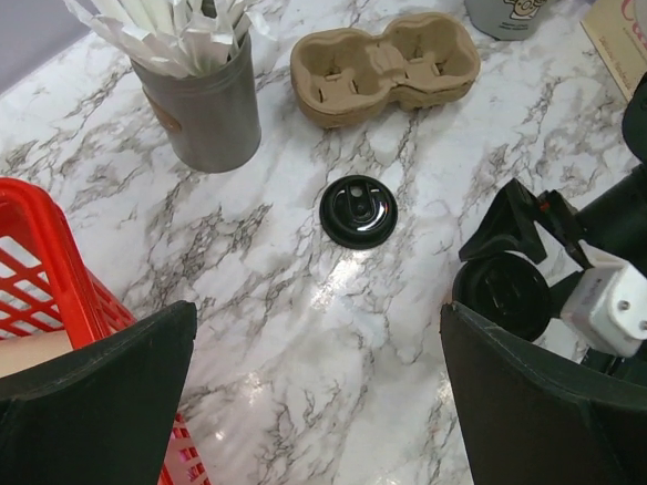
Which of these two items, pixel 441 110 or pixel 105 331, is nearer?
pixel 105 331

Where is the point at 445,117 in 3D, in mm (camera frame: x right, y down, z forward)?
(157, -159, 556)

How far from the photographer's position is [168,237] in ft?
1.566

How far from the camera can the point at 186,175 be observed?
1.655 feet

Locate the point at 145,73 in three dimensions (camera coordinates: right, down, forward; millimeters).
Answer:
(-147, -139, 364)

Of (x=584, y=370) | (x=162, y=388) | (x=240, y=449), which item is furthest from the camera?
(x=240, y=449)

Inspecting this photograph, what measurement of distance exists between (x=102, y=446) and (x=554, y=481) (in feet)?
0.288

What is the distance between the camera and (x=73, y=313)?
20.8cm

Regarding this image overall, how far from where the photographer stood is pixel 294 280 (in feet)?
1.544

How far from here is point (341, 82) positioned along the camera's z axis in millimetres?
530

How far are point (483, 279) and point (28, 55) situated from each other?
1.876 ft

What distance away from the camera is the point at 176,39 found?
1.026 feet

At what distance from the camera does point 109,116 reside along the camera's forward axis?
1.717 ft

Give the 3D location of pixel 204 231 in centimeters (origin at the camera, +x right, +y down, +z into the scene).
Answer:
(-13.1, -1.1, 48.3)

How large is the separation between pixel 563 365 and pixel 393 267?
0.397 metres

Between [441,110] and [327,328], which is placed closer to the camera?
[327,328]

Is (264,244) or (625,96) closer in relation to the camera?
(264,244)

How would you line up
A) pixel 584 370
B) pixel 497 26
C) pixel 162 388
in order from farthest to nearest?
pixel 497 26 > pixel 162 388 > pixel 584 370

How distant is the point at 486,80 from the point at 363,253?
303 mm

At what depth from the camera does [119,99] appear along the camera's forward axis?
533mm

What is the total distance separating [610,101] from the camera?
23.00 inches

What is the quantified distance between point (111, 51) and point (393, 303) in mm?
468

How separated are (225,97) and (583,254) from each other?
0.323 m
